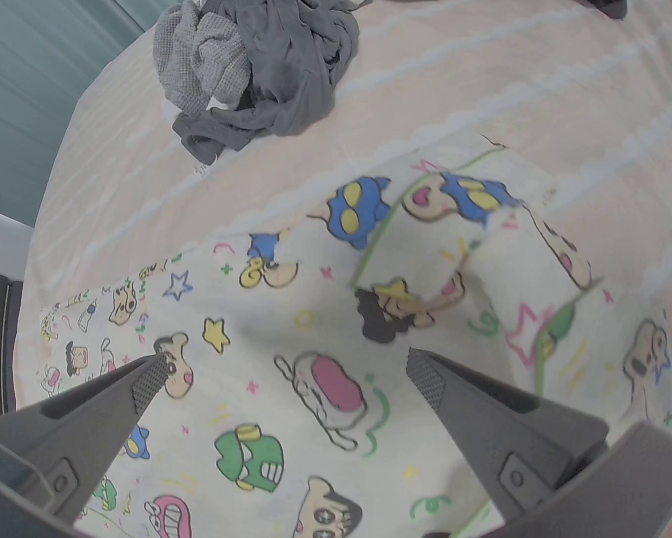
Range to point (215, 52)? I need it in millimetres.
~139 mm
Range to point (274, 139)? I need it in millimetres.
~194 mm
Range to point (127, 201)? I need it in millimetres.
~232 mm
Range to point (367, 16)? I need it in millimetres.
~208 mm
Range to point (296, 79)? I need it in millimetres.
~157 mm
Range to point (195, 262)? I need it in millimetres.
~178 mm
